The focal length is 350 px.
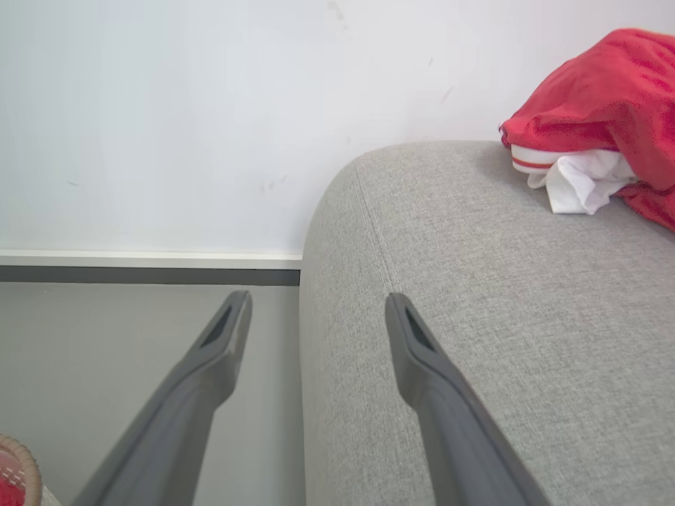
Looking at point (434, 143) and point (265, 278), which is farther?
point (265, 278)

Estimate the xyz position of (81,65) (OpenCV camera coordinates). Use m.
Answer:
(-0.297, -0.219, 0.388)

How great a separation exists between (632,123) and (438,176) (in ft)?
0.384

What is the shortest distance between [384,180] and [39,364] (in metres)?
0.537

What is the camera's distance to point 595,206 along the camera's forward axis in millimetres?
220

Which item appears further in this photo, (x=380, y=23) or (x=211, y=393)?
(x=380, y=23)

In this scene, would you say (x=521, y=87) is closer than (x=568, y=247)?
No

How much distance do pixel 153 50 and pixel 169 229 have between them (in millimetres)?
250

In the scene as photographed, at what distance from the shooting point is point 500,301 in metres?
0.171

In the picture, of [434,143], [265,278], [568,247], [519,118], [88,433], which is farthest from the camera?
[265,278]

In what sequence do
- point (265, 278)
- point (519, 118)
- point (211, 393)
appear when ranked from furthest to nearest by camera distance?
point (265, 278) > point (519, 118) > point (211, 393)

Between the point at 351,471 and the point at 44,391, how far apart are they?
48.7cm

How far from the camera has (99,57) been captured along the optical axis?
0.387 m

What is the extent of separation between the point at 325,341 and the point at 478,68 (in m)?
0.407

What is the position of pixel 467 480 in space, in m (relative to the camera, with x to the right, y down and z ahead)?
(0.022, 0.038, 0.055)

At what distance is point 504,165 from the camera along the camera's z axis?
278mm

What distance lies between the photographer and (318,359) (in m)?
0.232

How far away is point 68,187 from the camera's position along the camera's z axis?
474 mm

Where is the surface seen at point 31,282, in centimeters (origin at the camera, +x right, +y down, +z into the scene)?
(-53.5, 5.1, 55.5)

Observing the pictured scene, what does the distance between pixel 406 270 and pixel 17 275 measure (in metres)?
0.686

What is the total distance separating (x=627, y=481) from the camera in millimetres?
108

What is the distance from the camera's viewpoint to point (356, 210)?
274 millimetres

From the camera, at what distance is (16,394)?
40.7cm
